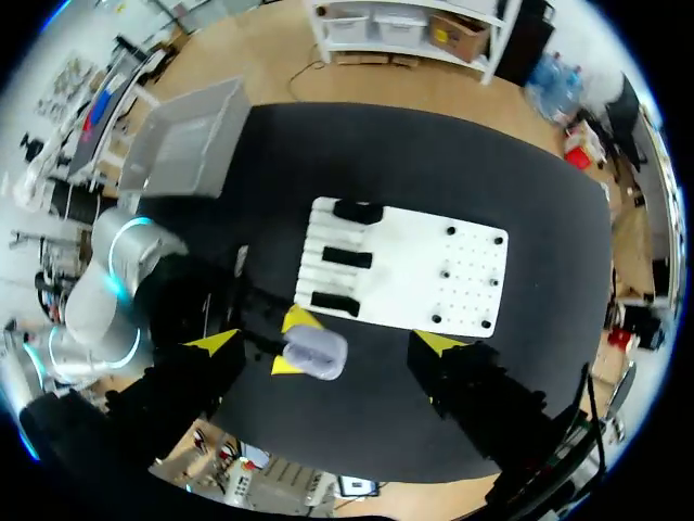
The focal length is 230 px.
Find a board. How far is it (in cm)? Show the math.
Location: (412, 272)
Opposite edges: (392, 326), (413, 210)
Apparent span = √((413 − 392)² + (326 − 210)²) = 118 px
Actual span ≈ 16.0 cm
Distance from the camera = focal length × actual span / apparent span = 230 × 16.0 / 118 = 31.2 cm
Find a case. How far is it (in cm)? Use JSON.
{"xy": [316, 352], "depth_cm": 16.8}
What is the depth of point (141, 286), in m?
0.137
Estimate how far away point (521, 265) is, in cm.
26.4
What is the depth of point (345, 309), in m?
0.286
